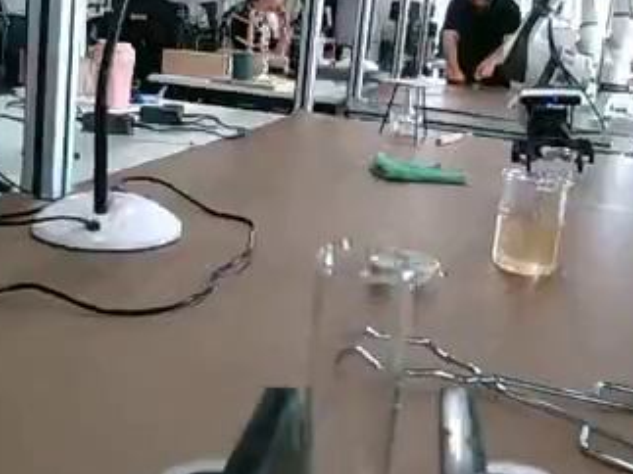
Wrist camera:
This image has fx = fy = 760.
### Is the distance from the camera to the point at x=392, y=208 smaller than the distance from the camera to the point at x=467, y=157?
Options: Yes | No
Yes

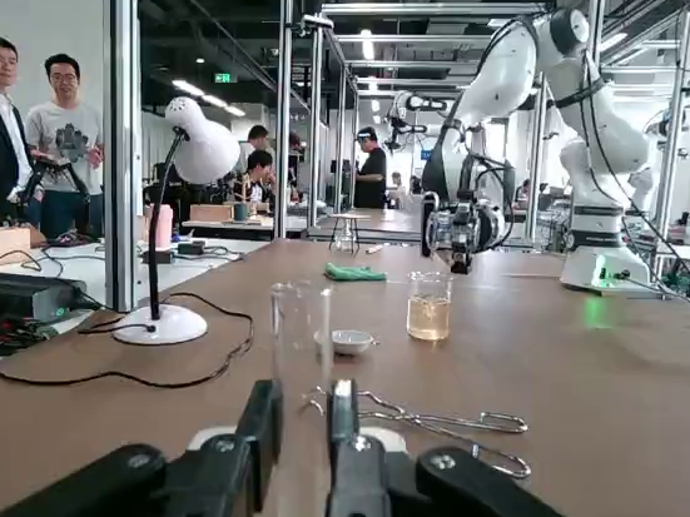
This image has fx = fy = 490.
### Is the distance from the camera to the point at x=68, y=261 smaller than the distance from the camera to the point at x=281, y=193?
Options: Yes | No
Yes

